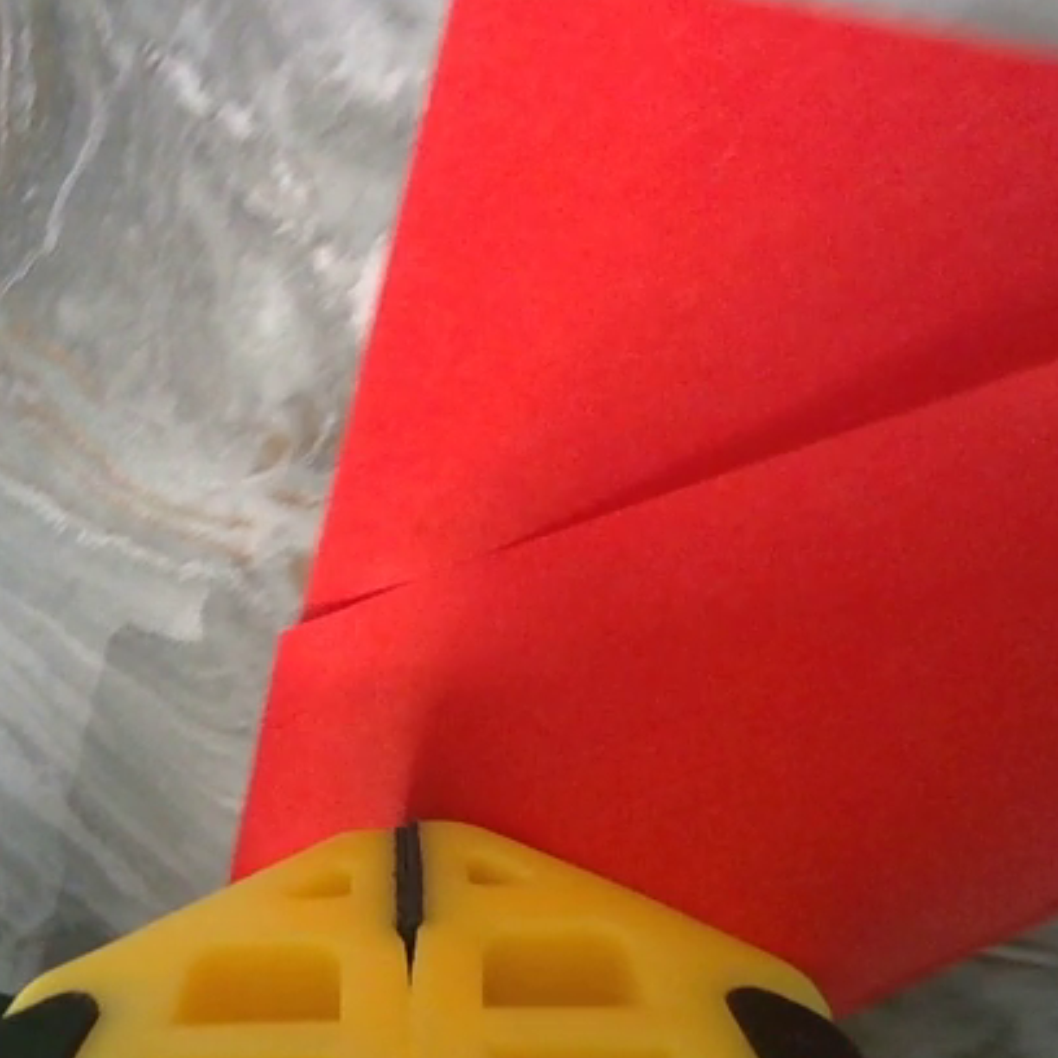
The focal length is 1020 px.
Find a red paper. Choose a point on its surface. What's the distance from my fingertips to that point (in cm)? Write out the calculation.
Where the fingertips would meet: at (411, 880), depth ≈ 9.3 cm
Red paper: at (867, 696), depth ≈ 6.5 cm
Forward = object depth - fingertip depth = 6.5 - 9.3 = -2.8 cm
Right of the fingertips ≈ 2.9 cm
Down from the fingertips ≈ -2.2 cm
Distance = √(forward² + right² + down²) = √((-2.8)² + 2.9² + (-2.2)²) = 4.6 cm
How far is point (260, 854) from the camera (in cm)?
10.9
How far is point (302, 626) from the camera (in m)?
0.10
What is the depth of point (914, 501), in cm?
6.2
